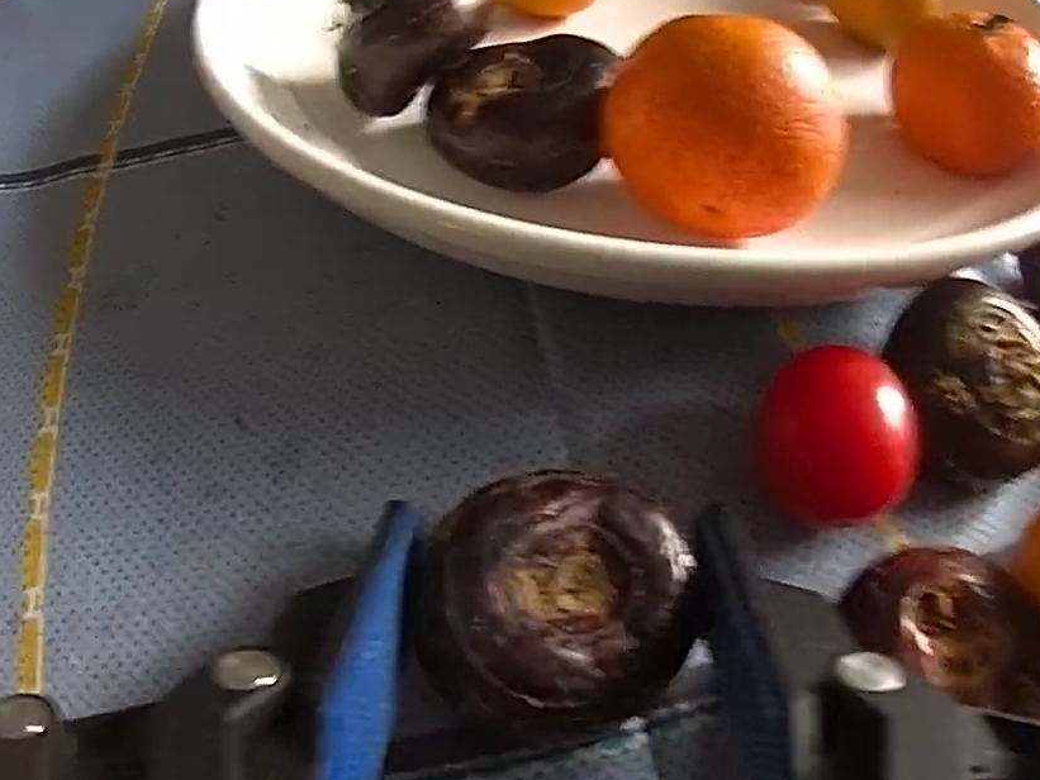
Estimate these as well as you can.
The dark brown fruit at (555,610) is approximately 0.04 m in width.
